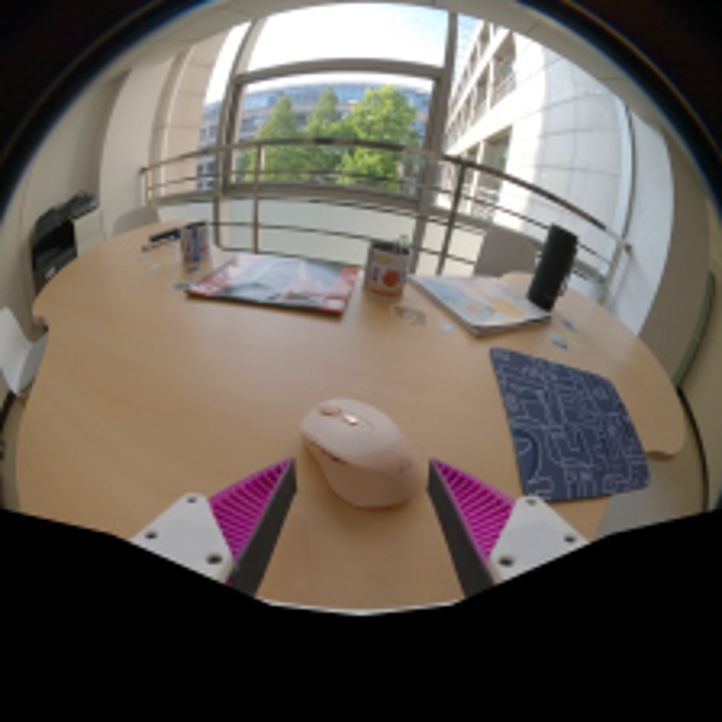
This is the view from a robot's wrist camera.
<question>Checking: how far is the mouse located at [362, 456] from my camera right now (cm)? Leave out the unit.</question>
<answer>19.1</answer>
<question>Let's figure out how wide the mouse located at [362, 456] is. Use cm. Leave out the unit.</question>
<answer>6.4</answer>
